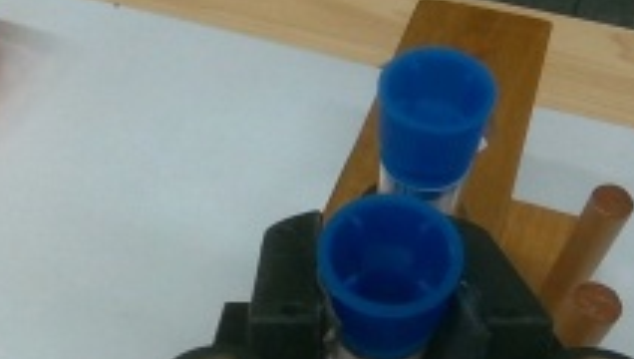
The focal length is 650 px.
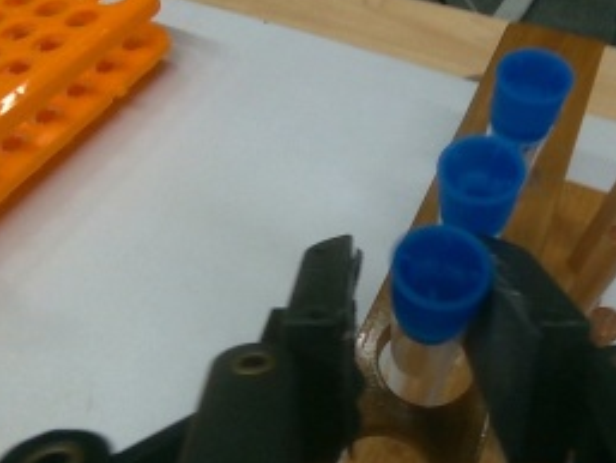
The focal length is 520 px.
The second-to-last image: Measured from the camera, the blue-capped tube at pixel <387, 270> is 3.4 inches away.
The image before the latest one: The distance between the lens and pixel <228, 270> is 8.7 inches.
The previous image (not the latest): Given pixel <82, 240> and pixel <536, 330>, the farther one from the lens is pixel <82, 240>.
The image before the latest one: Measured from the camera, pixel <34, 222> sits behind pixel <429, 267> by 6.1 inches.
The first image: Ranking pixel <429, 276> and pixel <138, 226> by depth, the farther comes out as pixel <138, 226>.
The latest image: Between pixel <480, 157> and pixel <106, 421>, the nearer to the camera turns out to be pixel <480, 157>.
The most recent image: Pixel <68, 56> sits 10.4 inches from the camera.
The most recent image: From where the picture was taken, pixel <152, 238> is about 10.0 inches away.
